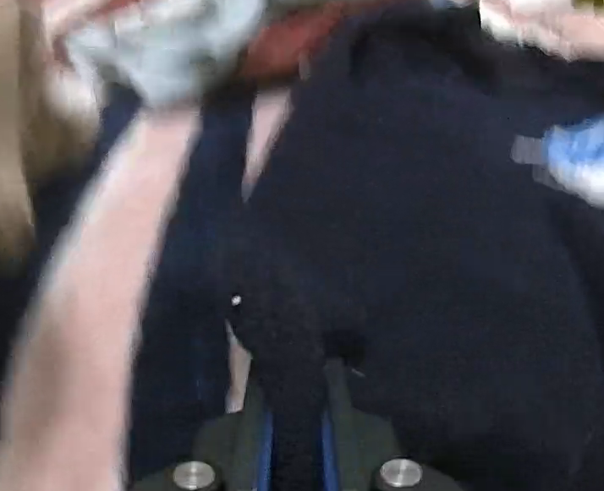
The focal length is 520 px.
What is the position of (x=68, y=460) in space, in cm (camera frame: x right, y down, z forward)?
(-6.6, 6.1, 12.7)

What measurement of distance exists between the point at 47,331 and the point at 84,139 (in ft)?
0.424

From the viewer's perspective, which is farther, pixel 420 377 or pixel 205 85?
pixel 205 85

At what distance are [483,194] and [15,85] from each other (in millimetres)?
203

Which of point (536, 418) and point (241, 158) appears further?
point (241, 158)

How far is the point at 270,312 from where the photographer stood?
0.154 metres

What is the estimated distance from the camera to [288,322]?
150 mm

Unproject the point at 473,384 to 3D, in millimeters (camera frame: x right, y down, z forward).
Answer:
(54, 44, 153)

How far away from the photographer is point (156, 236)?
20.9 centimetres

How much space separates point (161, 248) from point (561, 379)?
0.157m

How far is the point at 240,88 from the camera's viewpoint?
35.3 cm

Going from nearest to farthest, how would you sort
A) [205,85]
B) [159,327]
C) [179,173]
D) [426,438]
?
[426,438] → [159,327] → [179,173] → [205,85]

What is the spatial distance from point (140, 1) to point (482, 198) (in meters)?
0.494

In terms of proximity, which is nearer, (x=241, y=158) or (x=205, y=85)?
(x=241, y=158)

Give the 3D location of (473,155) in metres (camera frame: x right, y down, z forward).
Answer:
(0.088, -0.046, 0.254)

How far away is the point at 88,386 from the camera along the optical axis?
0.479ft

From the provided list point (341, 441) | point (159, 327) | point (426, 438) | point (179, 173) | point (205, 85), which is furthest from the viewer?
point (205, 85)

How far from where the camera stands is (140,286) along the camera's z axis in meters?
0.184

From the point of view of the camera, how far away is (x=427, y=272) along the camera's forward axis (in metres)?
0.192

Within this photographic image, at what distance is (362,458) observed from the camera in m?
0.090

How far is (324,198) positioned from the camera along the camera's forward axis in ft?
0.718

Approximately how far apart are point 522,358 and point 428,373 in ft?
0.111

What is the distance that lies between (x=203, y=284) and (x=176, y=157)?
99 mm
